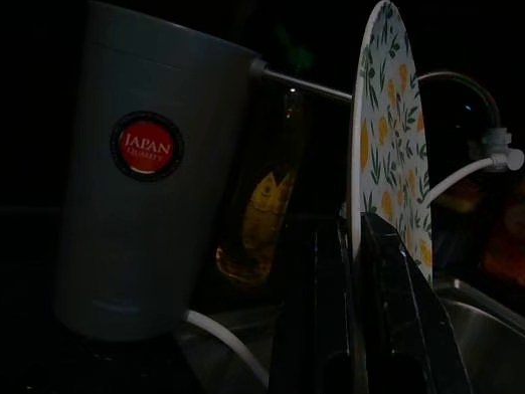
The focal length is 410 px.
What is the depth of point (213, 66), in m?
0.27
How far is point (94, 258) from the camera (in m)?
0.29
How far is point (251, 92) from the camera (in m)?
0.31
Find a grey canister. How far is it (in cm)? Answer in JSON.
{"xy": [164, 85], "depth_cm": 26.6}
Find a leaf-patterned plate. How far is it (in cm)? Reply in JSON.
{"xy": [396, 178], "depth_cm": 18.6}
